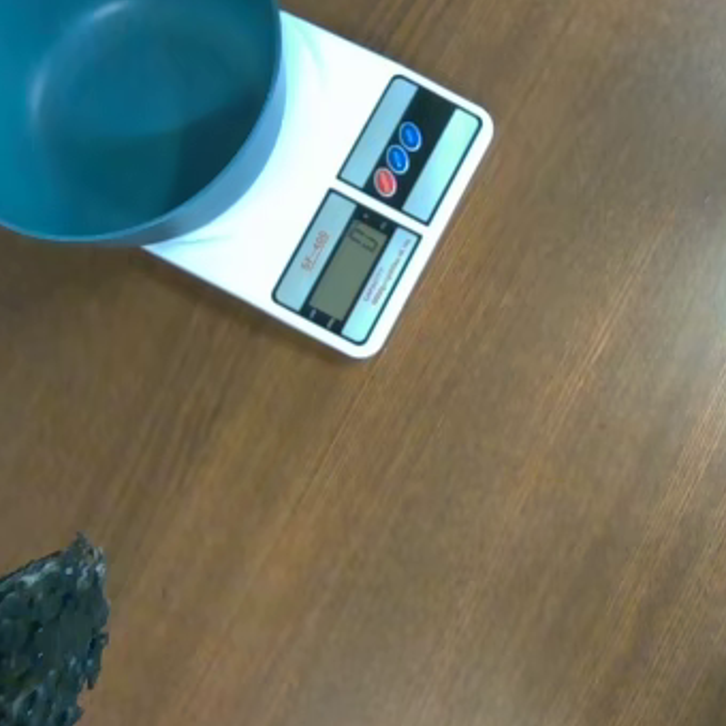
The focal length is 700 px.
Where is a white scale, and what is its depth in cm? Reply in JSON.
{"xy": [314, 250], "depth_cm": 36.5}
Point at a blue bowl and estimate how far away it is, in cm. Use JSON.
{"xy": [97, 71], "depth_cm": 36.3}
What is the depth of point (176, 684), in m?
0.358
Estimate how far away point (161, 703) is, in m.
0.357
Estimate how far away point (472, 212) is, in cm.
38.8
